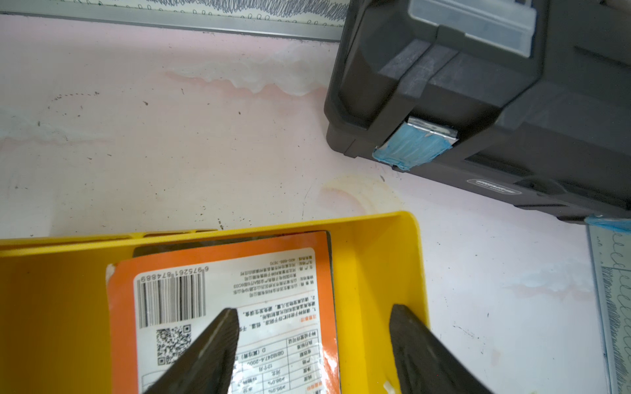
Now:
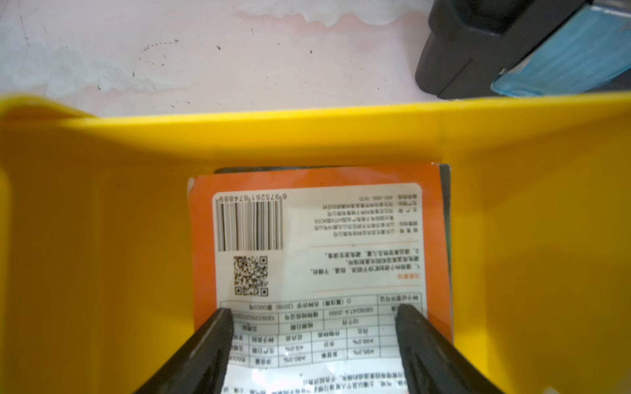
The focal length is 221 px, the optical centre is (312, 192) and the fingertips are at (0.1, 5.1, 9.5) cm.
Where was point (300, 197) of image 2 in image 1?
[220, 268]
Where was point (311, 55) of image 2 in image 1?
[240, 116]
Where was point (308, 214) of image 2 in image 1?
[228, 281]
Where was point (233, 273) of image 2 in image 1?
[156, 346]
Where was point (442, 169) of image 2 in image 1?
[327, 234]
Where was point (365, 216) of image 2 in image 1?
[275, 277]
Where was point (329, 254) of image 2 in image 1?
[246, 313]
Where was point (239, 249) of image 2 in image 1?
[162, 322]
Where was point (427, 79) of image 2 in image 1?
[333, 144]
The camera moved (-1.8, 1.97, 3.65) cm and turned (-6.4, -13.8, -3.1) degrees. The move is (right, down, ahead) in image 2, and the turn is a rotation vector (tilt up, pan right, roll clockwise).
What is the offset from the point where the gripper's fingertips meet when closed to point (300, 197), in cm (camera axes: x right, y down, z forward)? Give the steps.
Match in image 1: (220, 268)
Lens distortion: small, but non-square pixels can throw off triangulation
Estimated depth ≈ 9.5 cm
Right of the camera = (x − centre x) × depth / focal length = (300 − 312) × 9.5 / 221 = -0.5 cm
Down from the camera = (y − centre y) × depth / focal length = (197 − 192) × 9.5 / 221 = 0.2 cm
From the fingertips = (right, down, depth) − fingertips = (-0.5, 0.2, 9.5) − (0.1, 5.1, 9.5) = (-0.6, -4.9, 0.0) cm
Would closing now pinch that exact spot? no
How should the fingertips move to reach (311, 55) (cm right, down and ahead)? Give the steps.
Match in image 1: (240, 116)
Lens distortion: small, but non-square pixels can throw off triangulation
Estimated depth ≈ 26.5 cm
Right of the camera ≈ -0.1 cm
Down from the camera ≈ -15.4 cm
From the fingertips = (right, down, depth) − fingertips = (-0.1, -15.4, 26.5) − (0.1, 5.1, 9.5) = (-0.2, -20.5, 17.0) cm
Would closing now pinch that exact spot? no
